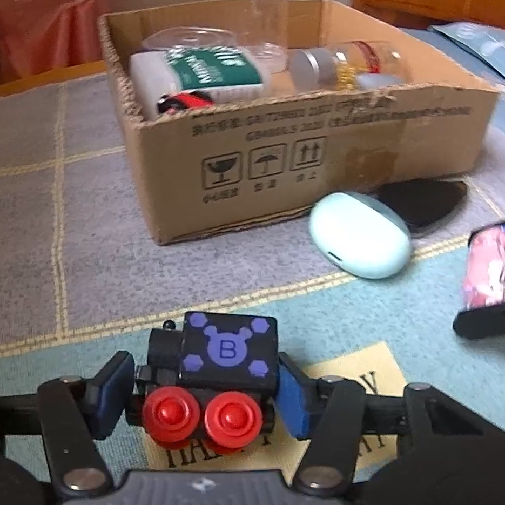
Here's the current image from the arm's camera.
Which object has less sideways clearance from the picture's left border, the pill bottle at 331,66 or the black toy train block at 206,383?

the black toy train block

For a vector drawn from the black toy train block at 206,383 to the pill bottle at 331,66 in image coordinates, does its horizontal component point right or left?

right

Pulled directly away from the camera, would the pill bottle at 331,66 lead the way ahead of the black toy train block at 206,383?

yes

